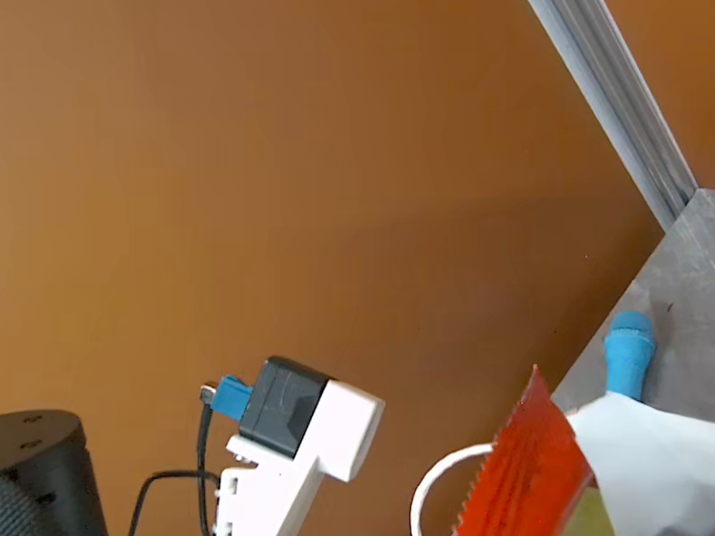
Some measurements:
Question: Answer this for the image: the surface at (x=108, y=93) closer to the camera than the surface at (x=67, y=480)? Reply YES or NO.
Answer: NO.

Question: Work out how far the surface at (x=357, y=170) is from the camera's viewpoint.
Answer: 579 mm.

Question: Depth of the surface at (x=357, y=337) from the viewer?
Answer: 606 mm.

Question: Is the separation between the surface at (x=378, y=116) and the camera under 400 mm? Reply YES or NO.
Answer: NO.

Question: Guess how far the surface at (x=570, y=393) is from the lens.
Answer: 639 mm.

